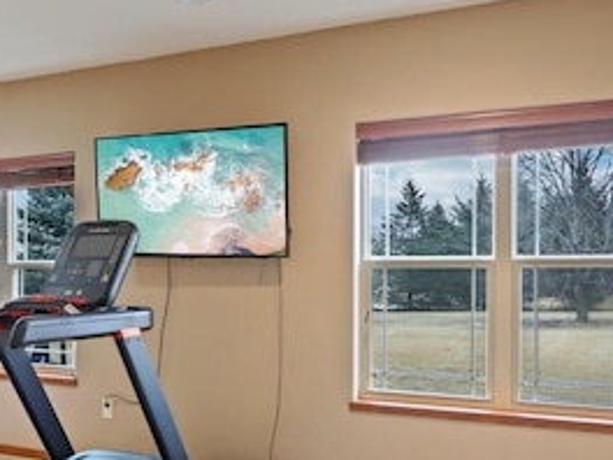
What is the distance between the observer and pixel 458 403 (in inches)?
148

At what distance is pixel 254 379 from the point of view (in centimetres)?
406

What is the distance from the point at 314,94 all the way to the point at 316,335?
1.27 meters

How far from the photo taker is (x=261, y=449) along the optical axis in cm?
402

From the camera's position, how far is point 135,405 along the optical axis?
4339mm

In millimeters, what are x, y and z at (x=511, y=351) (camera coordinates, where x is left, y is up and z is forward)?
(-989, -601, 3680)

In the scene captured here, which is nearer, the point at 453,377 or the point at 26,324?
the point at 26,324

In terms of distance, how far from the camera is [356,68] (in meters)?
3.93

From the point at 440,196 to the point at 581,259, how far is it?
74cm

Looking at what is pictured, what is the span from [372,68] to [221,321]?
158 cm

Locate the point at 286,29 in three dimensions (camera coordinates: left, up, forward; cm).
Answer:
(12, 104, 399)

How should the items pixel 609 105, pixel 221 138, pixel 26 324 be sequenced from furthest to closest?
pixel 221 138, pixel 609 105, pixel 26 324

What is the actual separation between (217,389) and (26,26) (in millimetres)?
2193

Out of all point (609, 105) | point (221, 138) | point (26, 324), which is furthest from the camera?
point (221, 138)

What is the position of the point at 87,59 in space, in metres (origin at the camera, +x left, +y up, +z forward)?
(1.32, 1.01, 4.43)

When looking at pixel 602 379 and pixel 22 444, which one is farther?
pixel 22 444

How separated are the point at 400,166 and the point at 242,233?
2.95 ft

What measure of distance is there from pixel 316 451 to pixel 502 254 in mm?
1395

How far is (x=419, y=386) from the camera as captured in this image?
152 inches

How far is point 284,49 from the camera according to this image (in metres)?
4.09

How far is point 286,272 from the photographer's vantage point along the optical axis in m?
4.02

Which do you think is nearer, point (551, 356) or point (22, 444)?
point (551, 356)

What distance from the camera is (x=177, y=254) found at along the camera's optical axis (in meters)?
4.15
